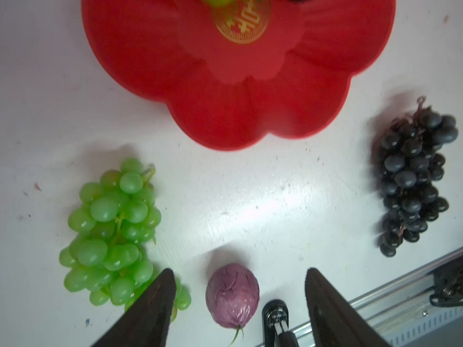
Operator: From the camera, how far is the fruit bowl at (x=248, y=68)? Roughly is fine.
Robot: 0.20 meters
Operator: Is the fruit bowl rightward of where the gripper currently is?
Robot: Yep
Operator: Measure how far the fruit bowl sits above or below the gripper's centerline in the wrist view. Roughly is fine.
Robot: Up 0.09 meters
